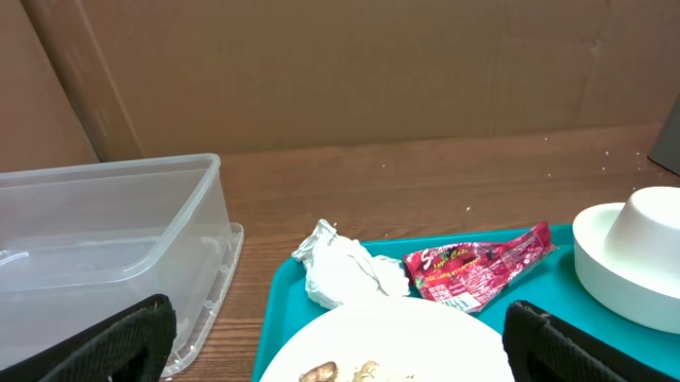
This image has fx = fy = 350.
A person stands in front of the camera, facing it. Which of their hands, right or left, is farther from the white bowl at x=627, y=233?
a. left b. right
b.
To keep the red wrapper in the shot while discarding one half, right or left, which half goes?
a. right b. left
b.
Would the red wrapper be right of centre in a horizontally flipped copy of this image?
a. no b. yes
a.
Suppose the arm on whichever side of the frame is closer handles the white bowl at x=627, y=233. Is that the left-side arm?
a. no b. yes
a.
